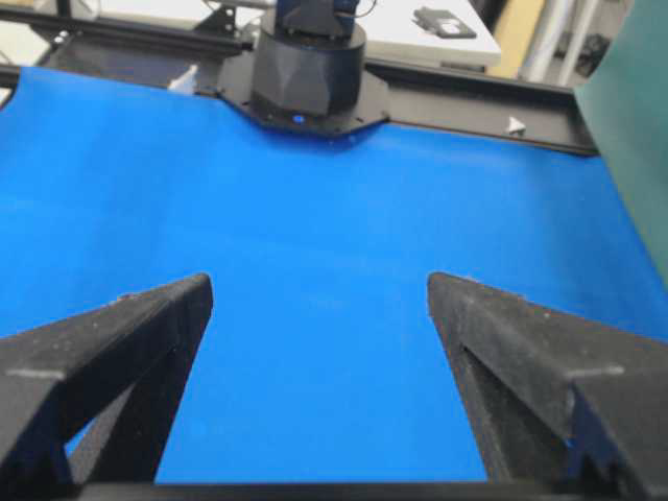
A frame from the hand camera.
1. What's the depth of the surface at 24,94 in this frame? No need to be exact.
Measured from the camera, the surface at 24,94 is 71 centimeters away.
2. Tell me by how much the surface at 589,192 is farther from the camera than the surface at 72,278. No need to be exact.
In this image, the surface at 589,192 is behind the surface at 72,278 by roughly 23 centimeters.
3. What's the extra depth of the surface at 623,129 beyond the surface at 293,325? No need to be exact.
The additional distance from the camera to the surface at 623,129, beyond the surface at 293,325, is 26 centimeters.
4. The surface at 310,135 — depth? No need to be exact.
Measured from the camera, the surface at 310,135 is 74 centimeters away.
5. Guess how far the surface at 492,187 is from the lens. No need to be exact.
The camera is separated from the surface at 492,187 by 73 centimeters.
